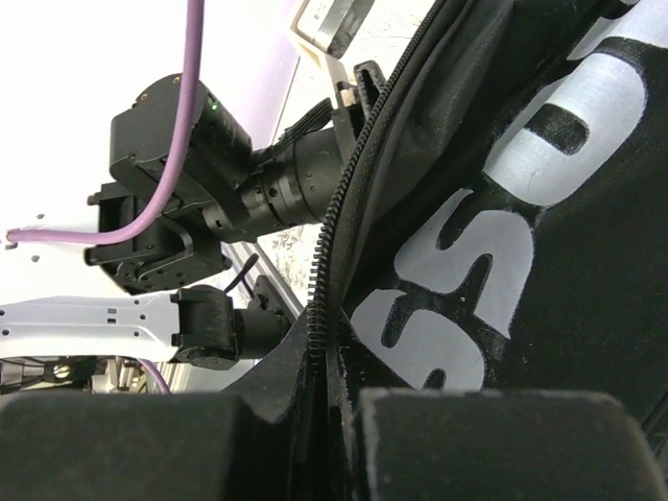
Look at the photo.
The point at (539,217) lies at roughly 7.5 inches from the camera.
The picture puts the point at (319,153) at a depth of 10.5 inches.
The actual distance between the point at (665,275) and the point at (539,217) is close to 2.4 inches.
